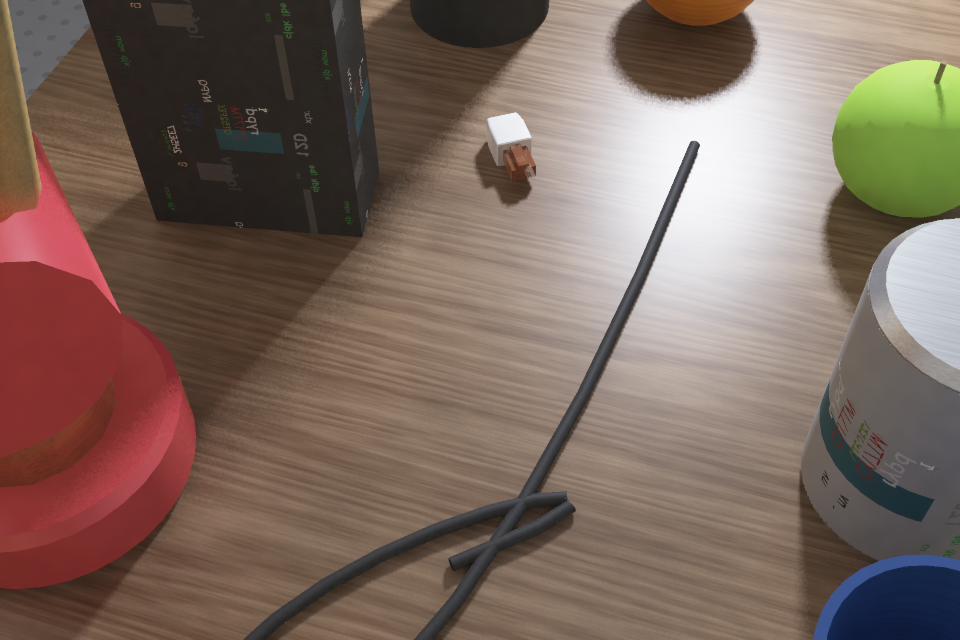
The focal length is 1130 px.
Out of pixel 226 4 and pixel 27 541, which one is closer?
pixel 27 541

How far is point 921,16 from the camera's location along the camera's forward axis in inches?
23.95

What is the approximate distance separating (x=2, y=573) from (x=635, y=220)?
0.298 m

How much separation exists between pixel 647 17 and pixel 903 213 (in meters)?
0.190

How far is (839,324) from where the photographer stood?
0.477 meters

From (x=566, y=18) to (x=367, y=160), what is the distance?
16.9 cm

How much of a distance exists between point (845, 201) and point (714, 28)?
0.137 metres

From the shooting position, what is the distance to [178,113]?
46.5 cm

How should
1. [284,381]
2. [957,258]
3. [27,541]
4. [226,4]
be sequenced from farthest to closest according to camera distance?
1. [284,381]
2. [226,4]
3. [27,541]
4. [957,258]

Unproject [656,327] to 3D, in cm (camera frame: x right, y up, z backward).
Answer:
(7.4, -0.3, -47.7)

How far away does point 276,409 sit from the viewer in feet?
1.487

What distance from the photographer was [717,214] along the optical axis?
0.518 metres

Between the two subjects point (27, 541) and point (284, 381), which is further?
point (284, 381)

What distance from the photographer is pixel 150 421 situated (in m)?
0.408

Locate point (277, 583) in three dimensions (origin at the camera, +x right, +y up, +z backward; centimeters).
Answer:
(-7.3, -9.4, -40.6)

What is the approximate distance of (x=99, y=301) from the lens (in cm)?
33.1

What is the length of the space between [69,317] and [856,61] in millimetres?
426

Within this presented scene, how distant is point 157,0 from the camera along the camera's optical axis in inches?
16.62

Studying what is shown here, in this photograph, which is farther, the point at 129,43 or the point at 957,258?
the point at 129,43

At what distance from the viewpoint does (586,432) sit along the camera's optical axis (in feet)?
1.458

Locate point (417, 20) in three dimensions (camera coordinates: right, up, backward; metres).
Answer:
(-0.033, 0.160, -0.606)

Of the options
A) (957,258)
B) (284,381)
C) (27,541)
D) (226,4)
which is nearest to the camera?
(957,258)

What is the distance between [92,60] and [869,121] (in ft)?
1.276
